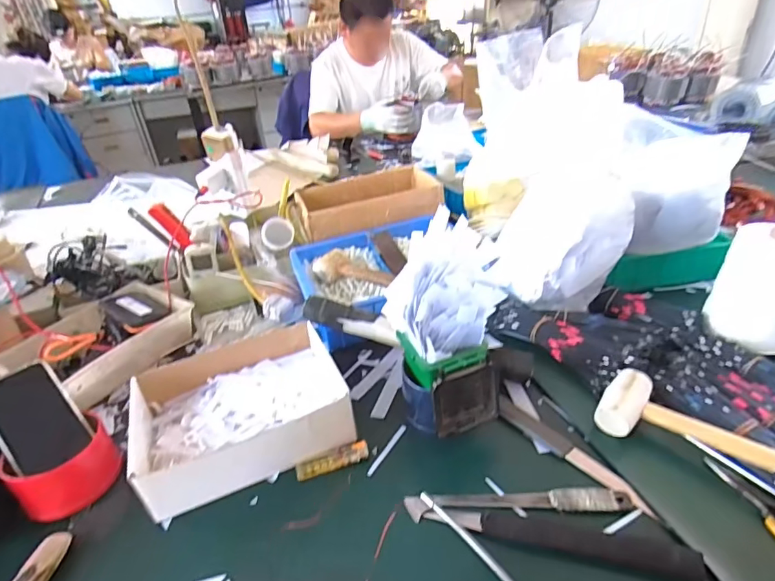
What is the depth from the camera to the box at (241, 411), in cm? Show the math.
Opposite edges: (126, 477), (346, 382)
Physical size across the line of sight ≈ 30.3 cm
Size in the image = sqrt((346 - 126)^2 + (477 - 382)^2) = 240 px
Focal length ≈ 470 px
Distance = focal length * physical size / size in the image = 470 * 30.3 / 240 = 59.3 cm
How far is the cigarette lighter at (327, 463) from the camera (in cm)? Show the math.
Opposite edges: (295, 473), (368, 448)
Physical size across the line of sight ≈ 9.0 cm
Size in the image = sqrt((368 - 295)^2 + (473 - 448)^2) = 77 px
Distance = focal length * physical size / size in the image = 470 * 9.0 / 77 = 54.9 cm
